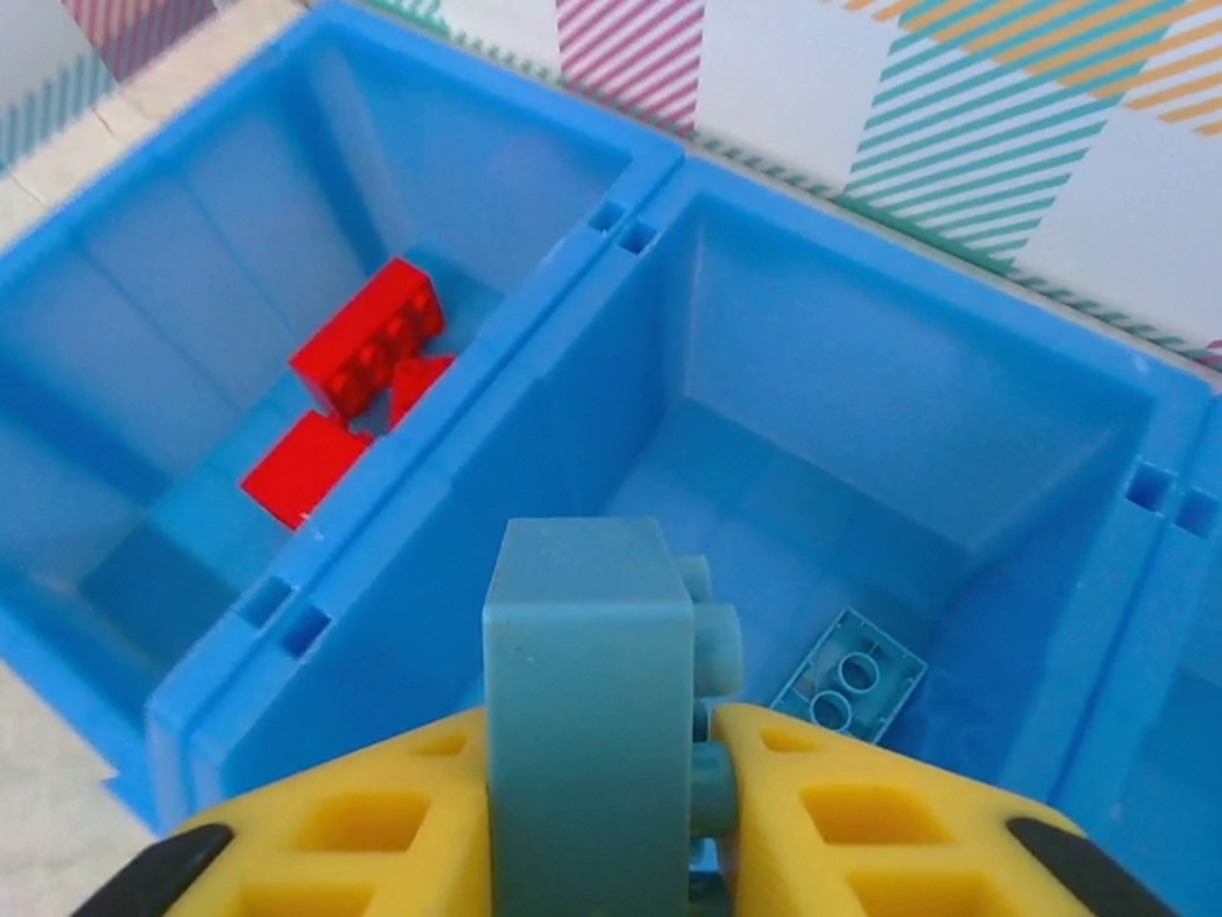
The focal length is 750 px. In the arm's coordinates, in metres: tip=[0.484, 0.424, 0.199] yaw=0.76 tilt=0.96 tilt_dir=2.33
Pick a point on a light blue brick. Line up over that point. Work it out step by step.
Light blue brick: at (589, 669)
Where the gripper would land: (614, 744)
Error right in the image ≈ -0.002 m
Error up in the image ≈ 0.002 m
Image right, in the arm's axes = (cos(yaw), sin(yaw)) = (cos(0.76), sin(0.76)) = (0.725, 0.689)
Image up, in the arm's axes = (-sin(yaw), cos(yaw)) = (-0.689, 0.725)
Move = error right × image right + error up × image up = -0.002 × (0.725, 0.689) + 0.002 × (-0.689, 0.725) = (-0.003, 0.000) m
Goal = tip + move = (0.484, 0.424) + (-0.003, 0.000) = (0.481, 0.424) m
Distance to move = √((-0.003)² + 0.000²) = 0.003 m
Lined up before the move (within 0.02 m)? 0.003 < 0.02, so yes
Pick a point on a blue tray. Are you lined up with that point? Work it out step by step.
Blue tray: at (516, 392)
Where the gripper would land: (614, 744)
Error right in the image ≈ -0.024 m
Error up in the image ≈ 0.093 m
Image right, in the arm's axes = (cos(yaw), sin(yaw)) = (cos(0.76), sin(0.76)) = (0.725, 0.689)
Image up, in the arm's axes = (-sin(yaw), cos(yaw)) = (-0.689, 0.725)
Move = error right × image right + error up × image up = -0.024 × (0.725, 0.689) + 0.093 × (-0.689, 0.725) = (-0.081, 0.051) m
Goal = tip + move = (0.484, 0.424) + (-0.081, 0.051) = (0.403, 0.475) m
Distance to move = √((-0.081)² + 0.051²) = 0.096 m
Lined up (within 0.02 m)? 0.096 ≥ 0.02, so no
